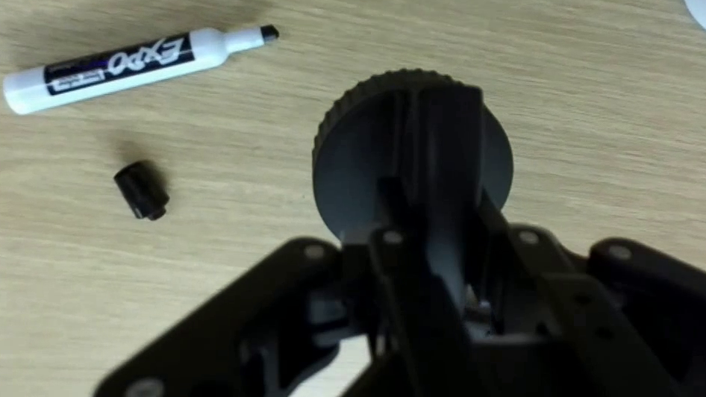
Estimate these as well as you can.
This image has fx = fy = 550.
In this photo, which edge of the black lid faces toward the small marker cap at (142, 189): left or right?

Left.

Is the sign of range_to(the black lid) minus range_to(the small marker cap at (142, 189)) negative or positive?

Negative.

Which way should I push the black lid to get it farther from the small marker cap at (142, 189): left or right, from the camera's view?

Right.

